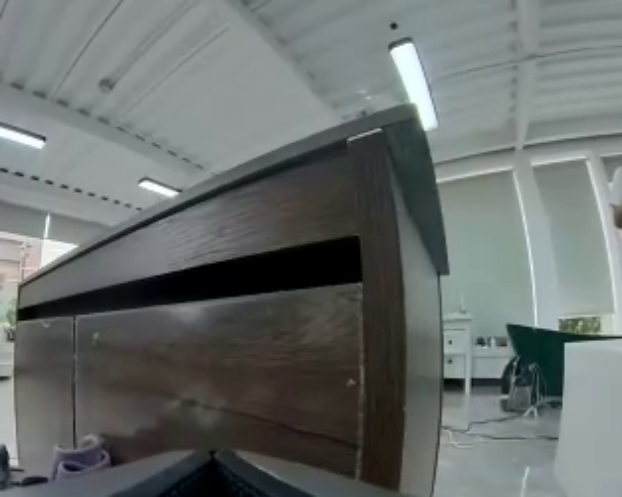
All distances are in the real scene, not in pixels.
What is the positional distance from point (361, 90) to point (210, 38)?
1493 mm

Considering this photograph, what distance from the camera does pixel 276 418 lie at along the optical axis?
15.1 centimetres

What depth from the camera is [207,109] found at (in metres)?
2.904

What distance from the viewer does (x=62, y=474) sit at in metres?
0.156

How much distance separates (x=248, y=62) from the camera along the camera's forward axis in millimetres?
2443

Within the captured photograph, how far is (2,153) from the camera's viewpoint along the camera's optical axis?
2.495 m

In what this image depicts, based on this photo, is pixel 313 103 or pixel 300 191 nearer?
pixel 300 191

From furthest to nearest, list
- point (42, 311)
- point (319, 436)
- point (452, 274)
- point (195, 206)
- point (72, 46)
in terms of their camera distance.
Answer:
1. point (452, 274)
2. point (72, 46)
3. point (42, 311)
4. point (195, 206)
5. point (319, 436)

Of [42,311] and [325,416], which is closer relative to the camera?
[325,416]

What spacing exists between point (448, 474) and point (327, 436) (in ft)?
4.873

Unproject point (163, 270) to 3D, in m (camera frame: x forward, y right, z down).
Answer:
(0.219, -0.117, 0.015)

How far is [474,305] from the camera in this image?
3.656 metres

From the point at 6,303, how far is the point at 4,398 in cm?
214.2

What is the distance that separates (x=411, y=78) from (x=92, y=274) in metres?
2.750

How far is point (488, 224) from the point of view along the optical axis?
3.815 metres

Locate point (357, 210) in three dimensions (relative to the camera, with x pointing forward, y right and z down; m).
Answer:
(0.159, 0.024, -0.019)

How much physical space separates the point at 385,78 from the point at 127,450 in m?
3.308

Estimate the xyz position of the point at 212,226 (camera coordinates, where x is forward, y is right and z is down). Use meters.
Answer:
(0.204, -0.067, -0.017)

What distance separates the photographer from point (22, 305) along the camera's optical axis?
1.400ft

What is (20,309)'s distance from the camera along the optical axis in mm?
436

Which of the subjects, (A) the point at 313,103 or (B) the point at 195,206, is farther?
(A) the point at 313,103

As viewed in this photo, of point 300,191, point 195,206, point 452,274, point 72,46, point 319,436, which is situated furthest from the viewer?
point 452,274

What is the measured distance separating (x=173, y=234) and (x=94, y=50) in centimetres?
281.1
